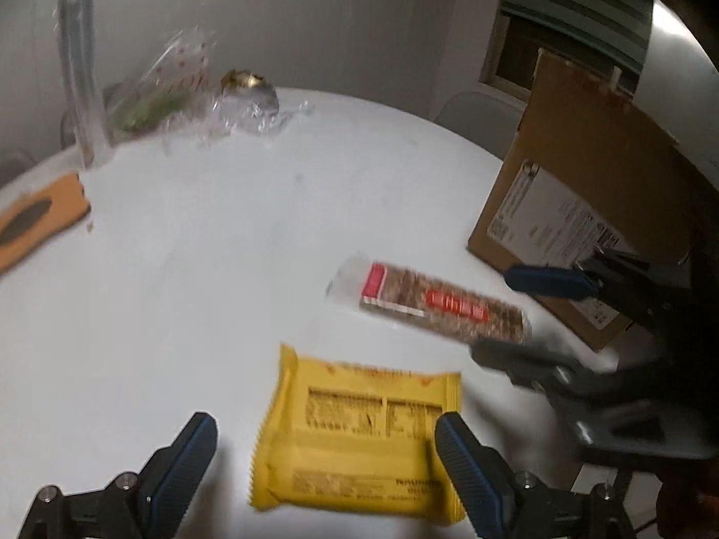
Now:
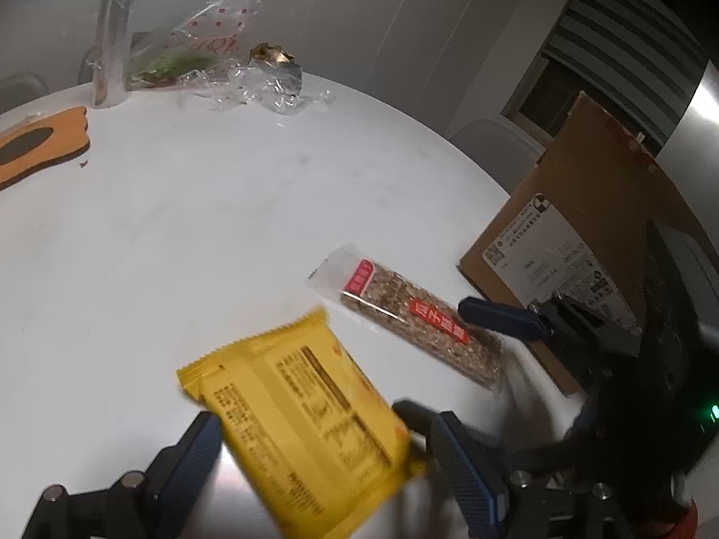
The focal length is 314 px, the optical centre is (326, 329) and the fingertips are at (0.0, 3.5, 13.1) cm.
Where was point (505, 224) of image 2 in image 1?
[502, 197]
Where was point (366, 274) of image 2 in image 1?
[379, 276]
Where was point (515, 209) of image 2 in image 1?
[508, 180]
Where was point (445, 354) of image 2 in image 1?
[468, 336]
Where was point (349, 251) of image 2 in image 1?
[359, 258]
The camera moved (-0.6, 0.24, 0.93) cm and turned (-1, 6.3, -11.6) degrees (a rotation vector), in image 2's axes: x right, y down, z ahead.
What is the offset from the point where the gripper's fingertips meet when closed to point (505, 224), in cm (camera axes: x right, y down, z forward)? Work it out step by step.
In image 1: (502, 197)
Lens distortion: too large to triangulate
Estimated depth ≈ 19.3 cm
Right of the camera ≈ 13.1 cm
Down from the camera ≈ -7.7 cm
From the fingertips = (right, down, depth) - fingertips = (13.1, -7.7, 19.3) - (0.0, 3.5, 13.1) = (13.1, -11.2, 6.2) cm
Is that point where the fingertips would close? no
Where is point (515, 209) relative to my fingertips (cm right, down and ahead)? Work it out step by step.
In image 1: (508, 180)
Lens distortion: too large to triangulate
Estimated depth ≈ 18.1 cm
Right of the camera ≈ 13.5 cm
Down from the camera ≈ -8.5 cm
From the fingertips = (right, down, depth) - fingertips = (13.5, -8.5, 18.1) - (0.0, 3.5, 13.1) = (13.5, -12.0, 5.0) cm
Is that point where the fingertips would close? no
